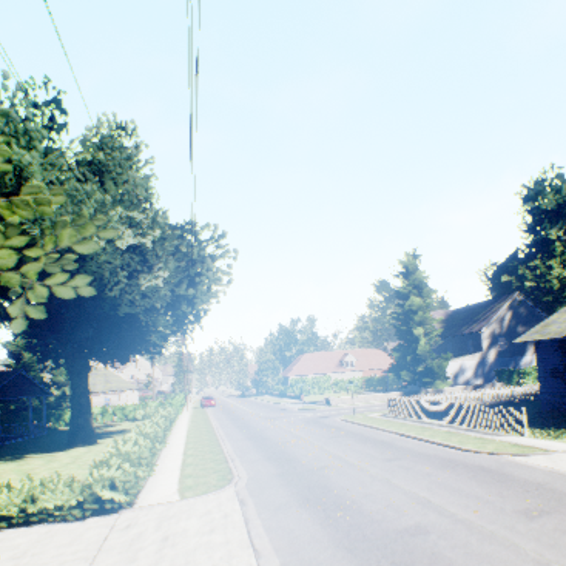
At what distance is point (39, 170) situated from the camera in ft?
88.2

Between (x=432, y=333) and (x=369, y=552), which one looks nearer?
(x=369, y=552)

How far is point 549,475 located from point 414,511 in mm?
5000

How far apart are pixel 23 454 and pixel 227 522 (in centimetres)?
2422

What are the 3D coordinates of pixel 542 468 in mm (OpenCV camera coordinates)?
(7973, 5748, 14355)

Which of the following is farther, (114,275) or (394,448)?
(114,275)

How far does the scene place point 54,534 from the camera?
11866 mm

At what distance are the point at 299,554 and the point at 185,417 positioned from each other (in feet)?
143

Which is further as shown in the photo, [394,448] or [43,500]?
[394,448]

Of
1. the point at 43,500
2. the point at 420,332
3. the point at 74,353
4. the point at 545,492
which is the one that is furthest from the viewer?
the point at 420,332

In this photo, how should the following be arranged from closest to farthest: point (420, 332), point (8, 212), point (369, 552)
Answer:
point (8, 212) < point (369, 552) < point (420, 332)

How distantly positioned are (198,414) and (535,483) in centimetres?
4503

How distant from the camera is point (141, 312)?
85.2ft

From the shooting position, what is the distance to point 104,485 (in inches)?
543

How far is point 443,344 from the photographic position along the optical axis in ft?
218

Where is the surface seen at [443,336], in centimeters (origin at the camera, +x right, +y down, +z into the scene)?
(2186, 777, 6610)

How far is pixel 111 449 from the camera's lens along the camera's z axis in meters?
17.5

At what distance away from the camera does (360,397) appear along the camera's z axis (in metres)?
50.1

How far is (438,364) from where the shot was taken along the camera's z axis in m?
51.1

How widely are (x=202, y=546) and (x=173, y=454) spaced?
1481 centimetres

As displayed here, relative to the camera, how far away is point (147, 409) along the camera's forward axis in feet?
170

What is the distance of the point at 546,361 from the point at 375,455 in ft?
54.4

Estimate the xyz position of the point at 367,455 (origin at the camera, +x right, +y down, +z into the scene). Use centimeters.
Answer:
(345, 710, 1918)
